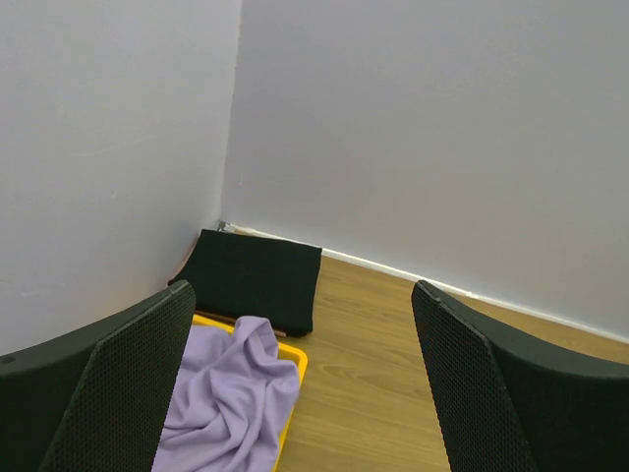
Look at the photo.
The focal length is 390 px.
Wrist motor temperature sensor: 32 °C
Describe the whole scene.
A wood-grain surface is enclosed by plain grey walls. A crumpled lavender cloth lies in a yellow-rimmed container, with a flat, dark folded cloth behind it. Two black gripper fingers reach in from the lower left and right.
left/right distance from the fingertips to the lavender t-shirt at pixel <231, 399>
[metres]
left 0.084 meters
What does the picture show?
A gripper's view of a lavender cloth in a yellow-rimmed container and a dark folded cloth on a wood-grain surface.
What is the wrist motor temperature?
The wrist motor temperature is 32 °C.
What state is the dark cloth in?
Folded flat
